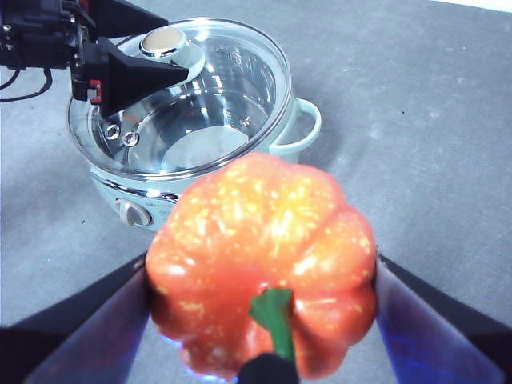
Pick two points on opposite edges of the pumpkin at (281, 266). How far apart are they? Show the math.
Physical span ≈ 6.5 cm
Edge pixels: (146, 266), (374, 266)
Apparent span = 374 - 146 = 228 px
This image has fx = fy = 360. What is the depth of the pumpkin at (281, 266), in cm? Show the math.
Depth = focal length * physical span / apparent span = 360 * 6.5 / 228 = 10.3 cm
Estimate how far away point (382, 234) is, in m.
0.42
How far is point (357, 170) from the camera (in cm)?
47.5
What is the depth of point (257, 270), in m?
0.10
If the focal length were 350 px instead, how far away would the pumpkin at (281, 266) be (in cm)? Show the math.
Depth = focal length * physical span / apparent span = 350 * 6.5 / 228 = 10.0 cm
